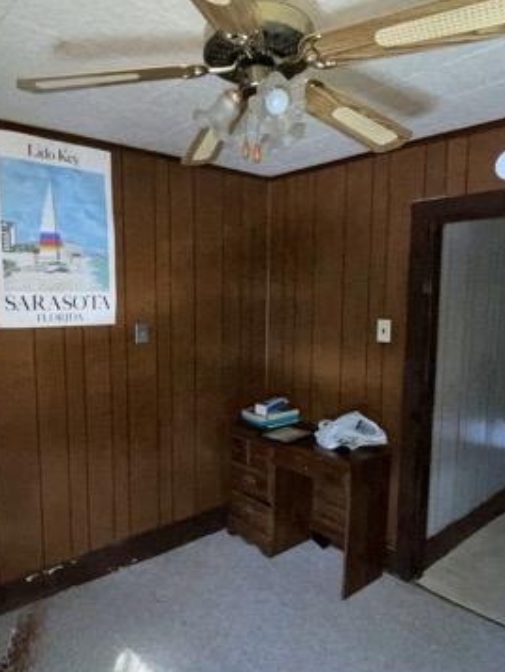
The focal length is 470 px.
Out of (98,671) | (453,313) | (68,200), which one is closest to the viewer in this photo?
(98,671)

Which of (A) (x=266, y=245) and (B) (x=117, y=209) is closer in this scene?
(B) (x=117, y=209)

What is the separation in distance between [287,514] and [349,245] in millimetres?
1622

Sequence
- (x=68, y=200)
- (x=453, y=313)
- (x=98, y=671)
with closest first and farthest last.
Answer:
1. (x=98, y=671)
2. (x=68, y=200)
3. (x=453, y=313)

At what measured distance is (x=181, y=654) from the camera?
6.18ft

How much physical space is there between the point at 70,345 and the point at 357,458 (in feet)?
5.12

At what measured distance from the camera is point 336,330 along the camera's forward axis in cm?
285

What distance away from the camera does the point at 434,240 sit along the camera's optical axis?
244cm

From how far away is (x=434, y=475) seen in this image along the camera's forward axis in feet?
8.78

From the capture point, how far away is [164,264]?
2639 millimetres

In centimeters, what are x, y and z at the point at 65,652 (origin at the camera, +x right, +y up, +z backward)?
(-80, -135, -185)

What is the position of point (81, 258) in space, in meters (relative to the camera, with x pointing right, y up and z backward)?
(-0.87, 0.38, -2.30)

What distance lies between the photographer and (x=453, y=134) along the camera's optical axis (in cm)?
235

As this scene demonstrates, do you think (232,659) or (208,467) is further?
(208,467)

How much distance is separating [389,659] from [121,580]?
1353mm

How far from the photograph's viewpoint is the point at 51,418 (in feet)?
7.33

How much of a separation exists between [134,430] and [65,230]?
1125 millimetres

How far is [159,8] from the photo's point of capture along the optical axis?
1.29m

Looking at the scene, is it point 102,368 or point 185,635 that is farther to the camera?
point 102,368

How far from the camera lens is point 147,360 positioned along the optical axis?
102 inches

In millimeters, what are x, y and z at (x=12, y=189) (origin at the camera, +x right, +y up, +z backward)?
(-1099, 659, -2067)

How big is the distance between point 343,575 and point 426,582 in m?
0.52

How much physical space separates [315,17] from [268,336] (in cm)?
205
